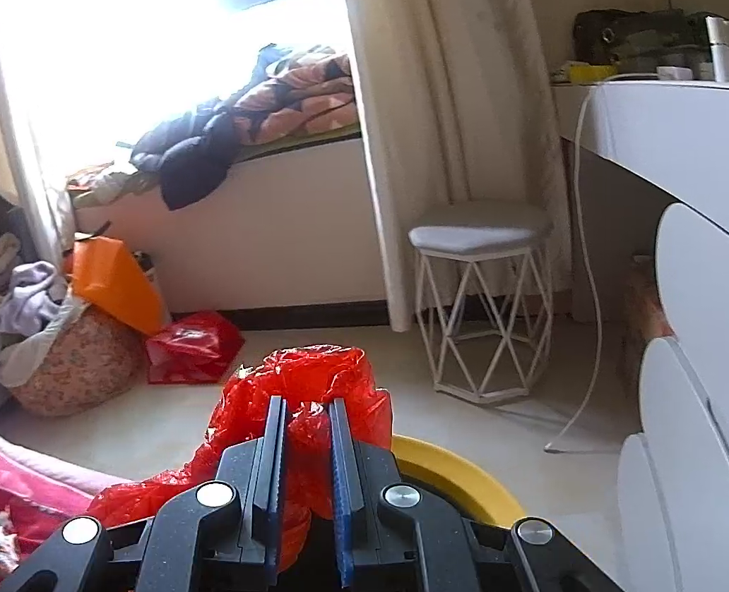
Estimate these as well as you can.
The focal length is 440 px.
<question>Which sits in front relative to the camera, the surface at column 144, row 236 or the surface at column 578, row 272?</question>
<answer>The surface at column 578, row 272</answer>
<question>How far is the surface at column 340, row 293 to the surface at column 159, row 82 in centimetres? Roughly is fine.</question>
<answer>Around 152 cm</answer>
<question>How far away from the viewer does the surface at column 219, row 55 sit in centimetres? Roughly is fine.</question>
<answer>Around 182 cm</answer>
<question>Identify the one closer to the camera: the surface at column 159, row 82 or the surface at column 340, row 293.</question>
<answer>The surface at column 340, row 293</answer>
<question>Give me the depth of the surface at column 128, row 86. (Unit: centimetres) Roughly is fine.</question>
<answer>Around 188 cm</answer>
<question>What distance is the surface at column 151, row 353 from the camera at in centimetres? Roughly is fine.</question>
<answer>Around 137 cm</answer>
